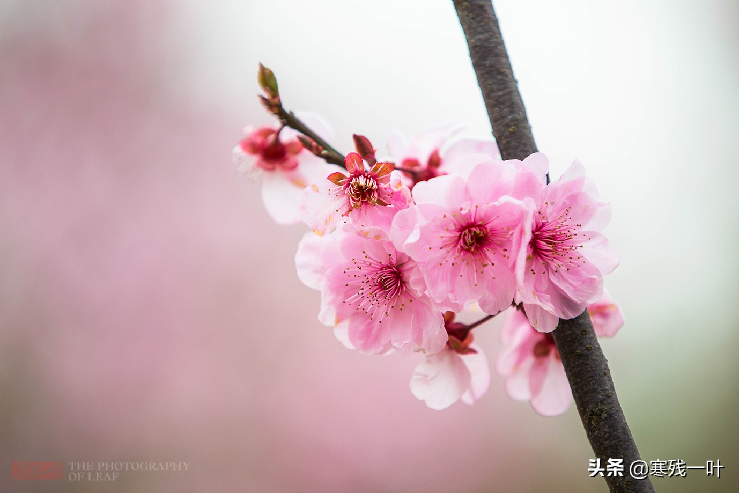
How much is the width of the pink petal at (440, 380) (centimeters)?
Maybe 1.1 centimeters.
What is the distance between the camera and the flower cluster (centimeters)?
The depth is 11.5 centimeters.
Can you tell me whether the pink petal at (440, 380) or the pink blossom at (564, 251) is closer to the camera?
The pink blossom.
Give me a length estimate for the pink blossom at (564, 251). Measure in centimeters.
Maybe 3.2 centimeters.
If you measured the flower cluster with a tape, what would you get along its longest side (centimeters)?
Maybe 8.0 centimeters.
